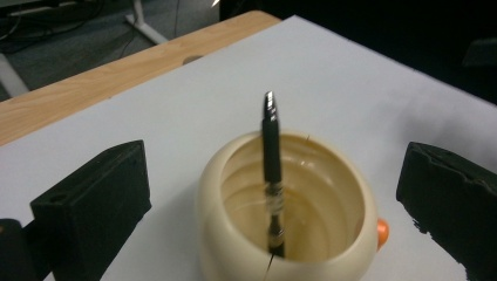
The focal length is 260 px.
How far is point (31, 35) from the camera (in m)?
1.469
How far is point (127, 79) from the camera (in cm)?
36.4
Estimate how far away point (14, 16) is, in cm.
155.6
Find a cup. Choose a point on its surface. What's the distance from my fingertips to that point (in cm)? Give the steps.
Where the fingertips would meet: pixel (270, 157), depth ≈ 11.4 cm
Cup: pixel (333, 239), depth ≈ 18.1 cm
Ahead = object depth − fingertip depth = 18.1 − 11.4 = 6.7 cm
Right of the fingertips ≈ 5.1 cm
Down from the fingertips ≈ 6.3 cm
Distance = √(ahead² + right² + down²) = √(6.7² + 5.1² + 6.3²) = 10.5 cm
